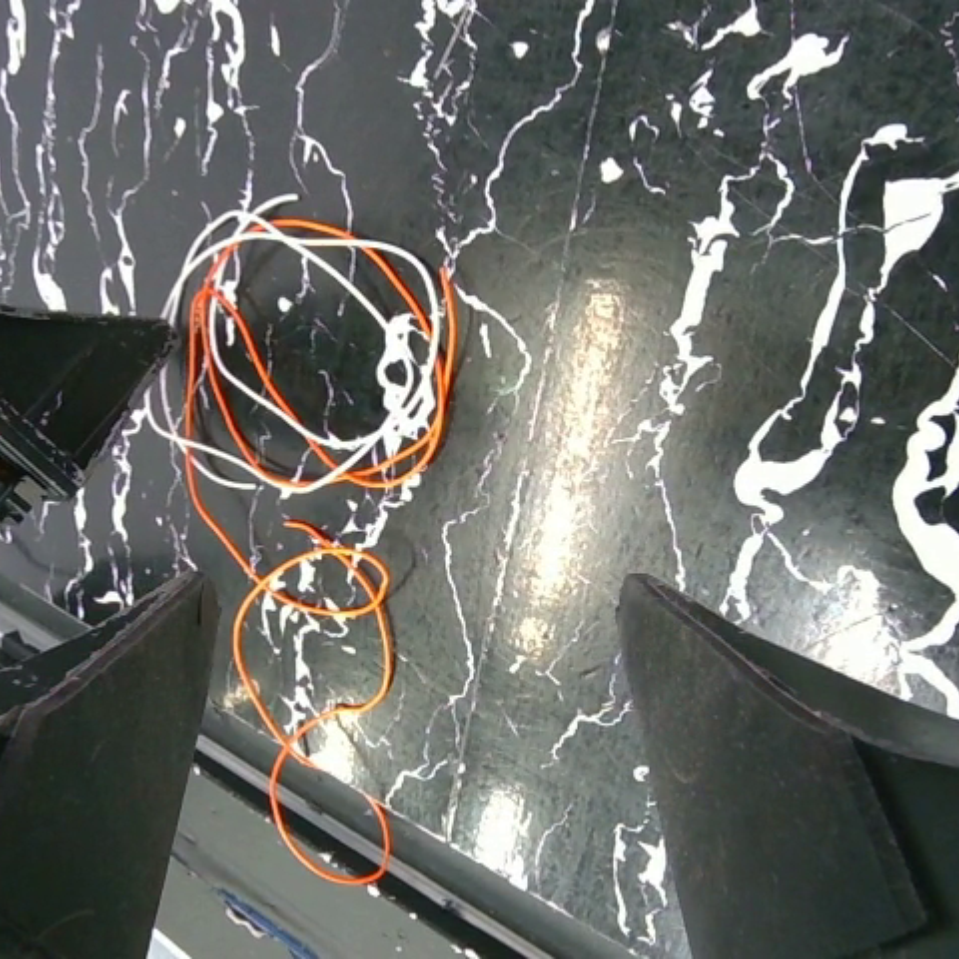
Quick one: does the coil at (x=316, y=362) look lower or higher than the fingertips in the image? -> higher
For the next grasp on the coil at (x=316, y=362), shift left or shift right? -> left
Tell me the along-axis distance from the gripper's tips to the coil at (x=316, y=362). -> 15.2 cm
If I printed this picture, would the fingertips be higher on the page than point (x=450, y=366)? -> no
